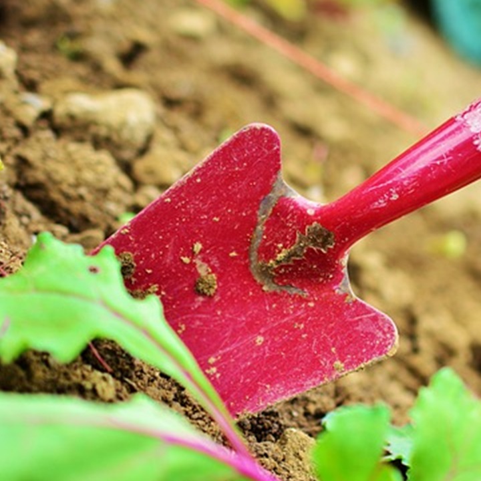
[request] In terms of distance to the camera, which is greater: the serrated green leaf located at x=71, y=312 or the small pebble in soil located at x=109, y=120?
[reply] The small pebble in soil, by depth.
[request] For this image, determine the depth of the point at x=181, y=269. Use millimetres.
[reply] About 445 millimetres.
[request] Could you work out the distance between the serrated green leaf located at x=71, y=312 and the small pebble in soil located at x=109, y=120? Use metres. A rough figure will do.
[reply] About 0.23 metres apart.
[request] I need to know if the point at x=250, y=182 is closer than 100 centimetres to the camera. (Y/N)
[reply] Y
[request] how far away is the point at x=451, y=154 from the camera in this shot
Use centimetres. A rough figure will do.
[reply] 43 centimetres or so.
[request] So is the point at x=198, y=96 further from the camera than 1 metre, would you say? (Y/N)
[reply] N
